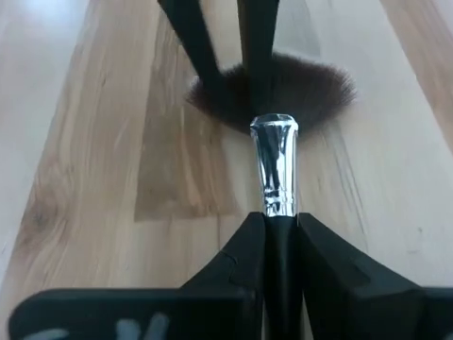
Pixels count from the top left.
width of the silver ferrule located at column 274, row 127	1.4 cm.
